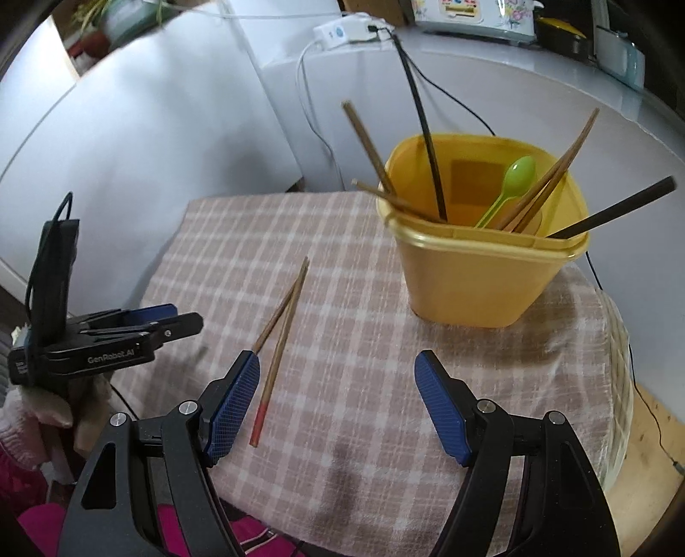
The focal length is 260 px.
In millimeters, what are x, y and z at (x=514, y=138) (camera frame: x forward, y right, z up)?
(226, 211, 174)

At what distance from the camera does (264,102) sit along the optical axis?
1.488 feet

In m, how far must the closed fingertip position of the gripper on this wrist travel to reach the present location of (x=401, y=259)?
0.09

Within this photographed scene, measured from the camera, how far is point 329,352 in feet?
0.82

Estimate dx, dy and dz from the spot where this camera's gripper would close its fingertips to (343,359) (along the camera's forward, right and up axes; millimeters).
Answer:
(115, 4, -35)

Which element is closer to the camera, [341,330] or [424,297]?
[424,297]

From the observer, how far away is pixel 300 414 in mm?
225

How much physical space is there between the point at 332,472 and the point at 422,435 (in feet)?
0.28

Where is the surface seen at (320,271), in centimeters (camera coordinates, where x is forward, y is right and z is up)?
(30.4, -2.0, 1.5)

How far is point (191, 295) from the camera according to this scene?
1.120 ft

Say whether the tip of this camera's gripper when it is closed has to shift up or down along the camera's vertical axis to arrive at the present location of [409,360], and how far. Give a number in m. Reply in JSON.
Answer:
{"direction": "down", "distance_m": 0.032}

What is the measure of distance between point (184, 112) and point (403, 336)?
1.667ft

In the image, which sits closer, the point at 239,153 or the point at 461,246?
the point at 461,246

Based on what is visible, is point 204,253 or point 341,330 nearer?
point 341,330

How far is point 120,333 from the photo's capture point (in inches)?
5.65

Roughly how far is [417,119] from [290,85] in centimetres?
26.3

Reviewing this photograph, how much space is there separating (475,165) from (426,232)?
113 millimetres

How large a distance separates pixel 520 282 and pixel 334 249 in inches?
8.53

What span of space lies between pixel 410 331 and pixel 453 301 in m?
0.06

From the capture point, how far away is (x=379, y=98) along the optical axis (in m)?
0.32

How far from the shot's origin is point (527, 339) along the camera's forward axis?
0.20 metres

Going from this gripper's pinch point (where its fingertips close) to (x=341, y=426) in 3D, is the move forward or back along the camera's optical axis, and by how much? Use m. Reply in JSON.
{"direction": "forward", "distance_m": 0.081}

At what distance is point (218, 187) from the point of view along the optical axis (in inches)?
19.20

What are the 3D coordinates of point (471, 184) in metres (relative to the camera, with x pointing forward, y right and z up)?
(0.198, 0.118, 0.088)

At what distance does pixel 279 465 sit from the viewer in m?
0.20

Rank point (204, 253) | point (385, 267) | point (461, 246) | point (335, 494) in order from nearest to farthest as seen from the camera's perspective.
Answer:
point (461, 246) < point (335, 494) < point (385, 267) < point (204, 253)

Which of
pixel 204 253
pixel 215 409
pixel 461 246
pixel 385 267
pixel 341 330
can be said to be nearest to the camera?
pixel 215 409
